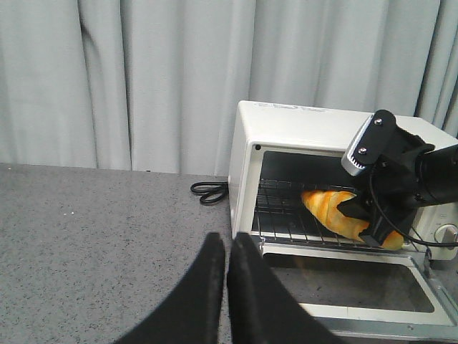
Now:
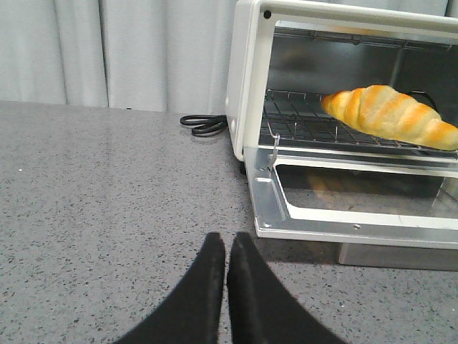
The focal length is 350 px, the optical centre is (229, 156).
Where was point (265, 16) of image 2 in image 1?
[256, 148]
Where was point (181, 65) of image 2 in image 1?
[192, 137]
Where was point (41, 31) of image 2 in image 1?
[79, 113]
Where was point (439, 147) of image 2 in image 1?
[386, 248]
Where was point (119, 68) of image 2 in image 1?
[141, 140]
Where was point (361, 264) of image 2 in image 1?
out of view
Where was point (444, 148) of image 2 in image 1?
[390, 249]
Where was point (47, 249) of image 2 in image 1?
[100, 331]
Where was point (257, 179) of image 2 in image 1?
hidden
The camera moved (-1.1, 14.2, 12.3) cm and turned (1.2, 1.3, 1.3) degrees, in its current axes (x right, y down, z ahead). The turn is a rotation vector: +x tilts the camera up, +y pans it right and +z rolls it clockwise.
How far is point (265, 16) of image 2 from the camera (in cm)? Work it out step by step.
In image 1: (256, 148)
Lens distortion: small
Without the rotation = (256, 148) rotated by (-1.2, -1.3, -1.3) degrees = (248, 155)
Shift in y = 155 - 16 = 139 px
Pixels from centre = 155 - 156 = -1 px
Depth = (focal length · move down - pixels from centre · move ahead) / shift = (350 · 14.2 - (-1) · 12.3) / 139 = (4970 - (-12.3)) / 139 = 4982.3 / 139 = 35.8 cm
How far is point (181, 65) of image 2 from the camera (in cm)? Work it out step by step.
In image 1: (192, 137)
Lens distortion: small
Without the rotation = (192, 137) rotated by (-1.2, -1.3, -1.3) degrees = (184, 145)
Shift in y = 145 - 65 = 80 px
Pixels from centre = 145 - 156 = -11 px
Depth = (focal length · move down - pixels from centre · move ahead) / shift = (350 · 14.2 - (-11) · 12.3) / 80 = (4970 - (-135.3)) / 80 = 5105.3 / 80 = 63.8 cm
